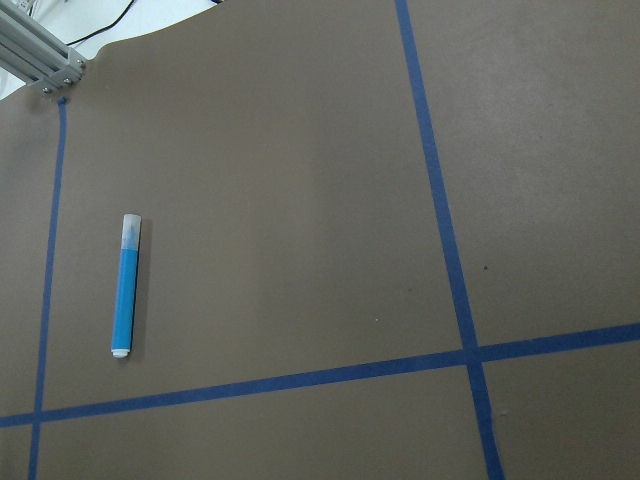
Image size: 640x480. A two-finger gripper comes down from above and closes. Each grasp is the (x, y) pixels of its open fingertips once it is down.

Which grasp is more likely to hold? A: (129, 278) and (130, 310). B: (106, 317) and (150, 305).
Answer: B

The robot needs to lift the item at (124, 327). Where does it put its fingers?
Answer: [[115, 286], [145, 281]]

